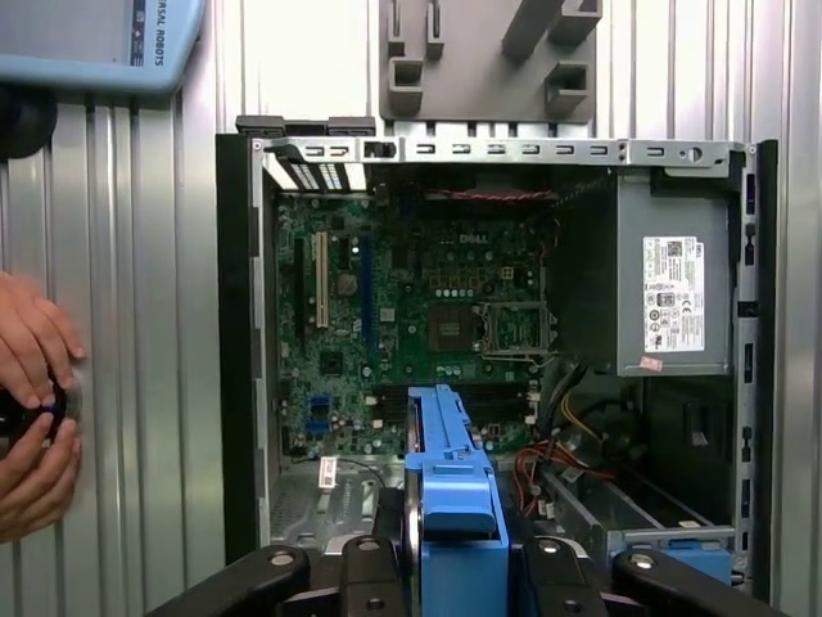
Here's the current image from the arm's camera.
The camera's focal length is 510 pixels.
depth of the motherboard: 47.4 centimeters.
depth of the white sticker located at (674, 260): 33.9 centimeters.
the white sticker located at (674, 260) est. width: 4.2 centimeters.
